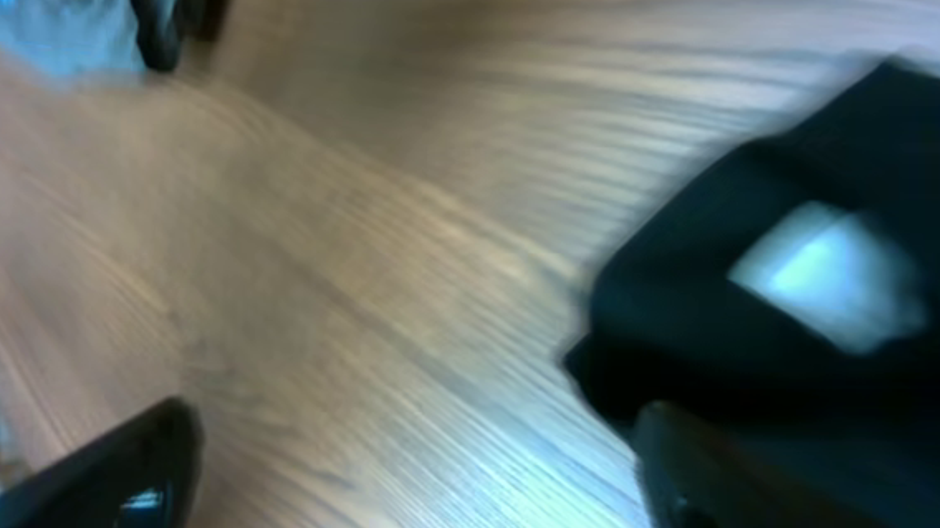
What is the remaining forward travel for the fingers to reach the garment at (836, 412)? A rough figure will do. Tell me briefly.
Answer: 61 mm along the approach axis.
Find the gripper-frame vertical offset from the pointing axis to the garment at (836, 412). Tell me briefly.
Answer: It's 54 mm down.
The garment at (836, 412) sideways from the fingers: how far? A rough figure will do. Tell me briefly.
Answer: 135 mm right, approximately.
